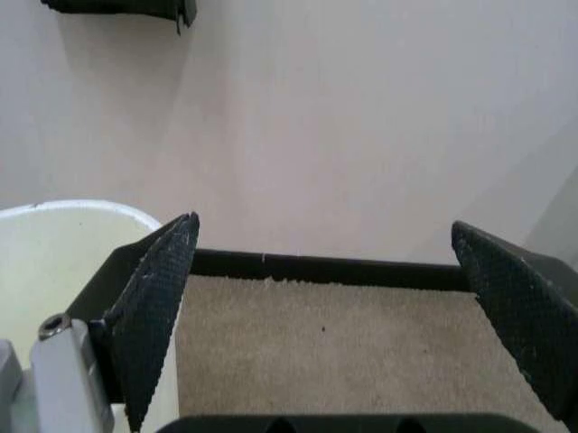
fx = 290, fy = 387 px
[request] Less than 0.1m from the camera: is that where the bin near 54,261 is? True or false?
[reply] false
[request] Please report the distance between the lens and the point at 184,400.
[reply] 0.458m
[request] How far from the point at 548,37 is the bin near 54,261?
[reply] 0.754m
[request] Report the depth value at the point at 272,318.
[reply] 0.581m
[request] how far away is the point at 467,204 from the camera in this shot
[reply] 0.594m
[request] what depth is the point at 548,37 at
[reply] 0.479m
[request] Report the depth value at the point at 275,141.
[reply] 0.555m
